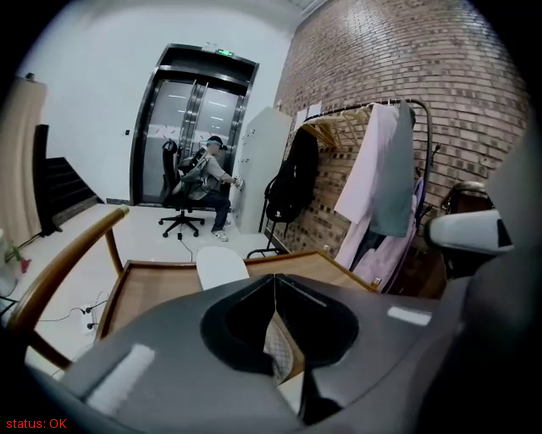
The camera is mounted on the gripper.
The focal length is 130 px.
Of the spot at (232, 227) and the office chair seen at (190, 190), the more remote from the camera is the spot at (232, 227).
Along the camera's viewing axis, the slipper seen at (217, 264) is 28cm out.
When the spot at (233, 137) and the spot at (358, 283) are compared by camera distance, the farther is the spot at (233, 137).
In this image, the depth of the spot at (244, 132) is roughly 222cm.
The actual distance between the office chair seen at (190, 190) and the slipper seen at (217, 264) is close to 151cm.
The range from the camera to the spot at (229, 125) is 226cm.
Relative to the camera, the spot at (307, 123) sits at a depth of 74cm.
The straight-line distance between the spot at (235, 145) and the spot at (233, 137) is 17cm.
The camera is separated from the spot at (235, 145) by 242cm.
